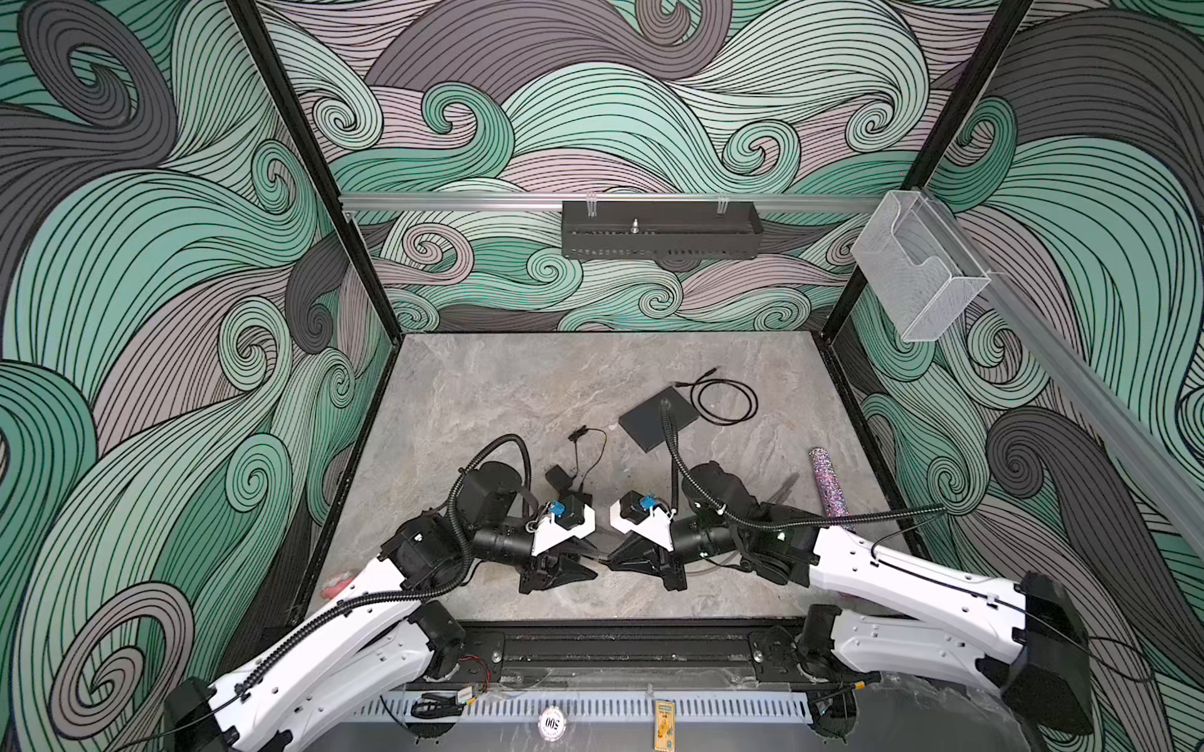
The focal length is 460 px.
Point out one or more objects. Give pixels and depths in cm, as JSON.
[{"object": "white slotted cable duct", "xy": [778, 704], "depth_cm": 71.2}]
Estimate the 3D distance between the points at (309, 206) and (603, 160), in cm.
60.2
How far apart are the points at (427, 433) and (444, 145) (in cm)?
61.1
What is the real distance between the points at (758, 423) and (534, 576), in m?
0.682
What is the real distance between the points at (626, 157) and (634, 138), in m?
0.040
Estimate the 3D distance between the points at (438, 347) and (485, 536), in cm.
75.1
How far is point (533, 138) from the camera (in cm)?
90.2
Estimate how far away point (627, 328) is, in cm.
129.8
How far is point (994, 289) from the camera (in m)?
0.745
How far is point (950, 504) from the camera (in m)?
0.874
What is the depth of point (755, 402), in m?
1.101
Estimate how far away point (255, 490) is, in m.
0.768
